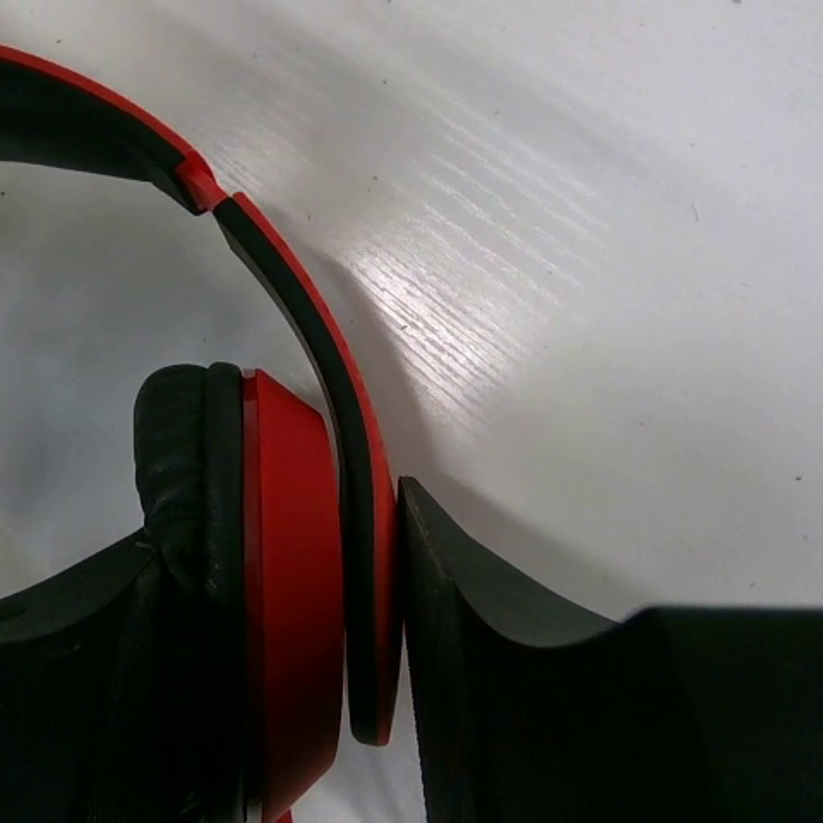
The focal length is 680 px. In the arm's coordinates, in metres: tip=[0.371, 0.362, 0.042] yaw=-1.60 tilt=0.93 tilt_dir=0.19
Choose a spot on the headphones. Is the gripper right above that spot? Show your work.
Headphones: at (278, 539)
Where the gripper would land: (343, 483)
Error right in the picture ~ 0.010 m, after correcting for the viewing angle (in raw pixels, the point is left of the landing spot)
Error up in the picture ~ -0.003 m
Picture right, in the arm's axes = (cos(yaw), sin(yaw)) = (cos(-1.60), sin(-1.60)) = (-0.029, -1.000)
Picture up, in the arm's axes = (-sin(yaw), cos(yaw)) = (1.000, -0.029)
Move = error right * picture right + error up * picture up = 0.010 * (-0.029, -1.000) + (-0.003) * (1.000, -0.029) = (-0.003, -0.010) m
Target = tip + move = (0.371, 0.362) + (-0.003, -0.010) = (0.368, 0.352) m
Length of the move = sqrt((-0.003)**2 + (-0.010)**2) = 0.010 m
Lined up (within 0.02 m)? 0.010 < 0.02, so yes
